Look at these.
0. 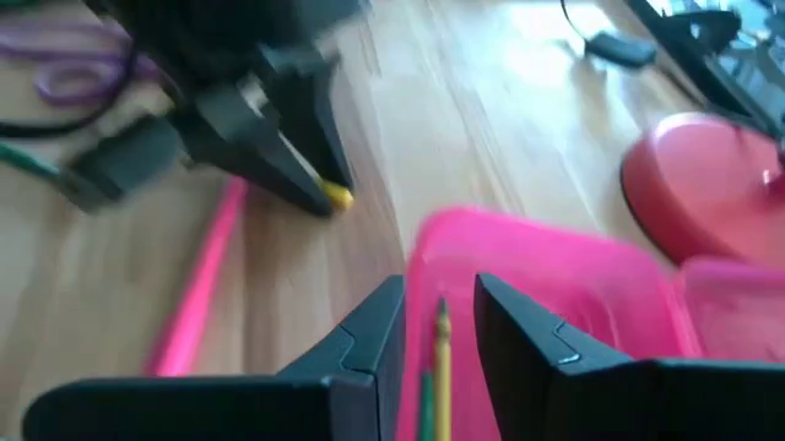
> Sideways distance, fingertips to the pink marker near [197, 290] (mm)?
109 mm to the left.
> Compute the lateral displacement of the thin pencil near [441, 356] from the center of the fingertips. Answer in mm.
10 mm to the right.
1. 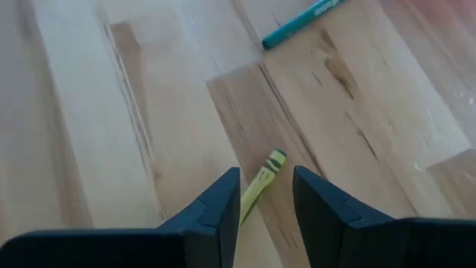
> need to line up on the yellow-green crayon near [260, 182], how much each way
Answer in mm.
0 mm to the left, then 17 mm down.
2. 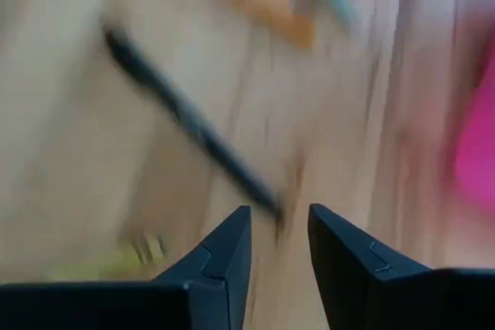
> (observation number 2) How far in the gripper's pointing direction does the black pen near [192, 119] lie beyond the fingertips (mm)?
64 mm.
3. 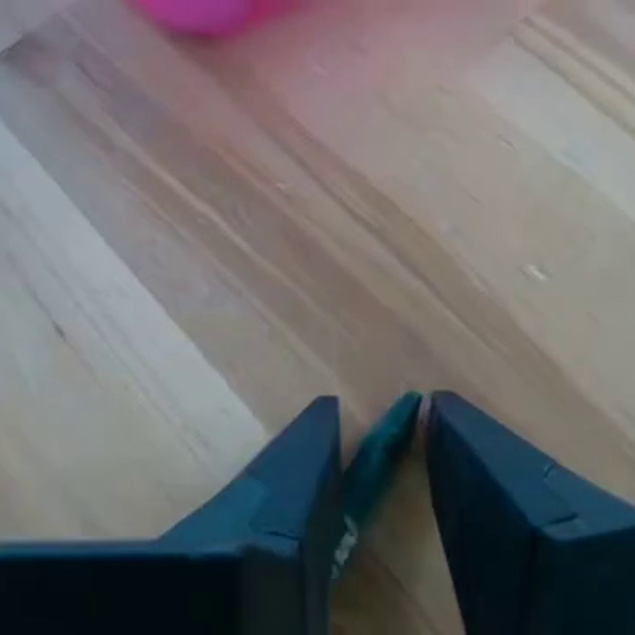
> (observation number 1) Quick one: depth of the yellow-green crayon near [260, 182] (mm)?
136 mm.
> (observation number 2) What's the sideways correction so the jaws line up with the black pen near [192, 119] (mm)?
42 mm to the left.
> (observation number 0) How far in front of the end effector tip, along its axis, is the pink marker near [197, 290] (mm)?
74 mm.
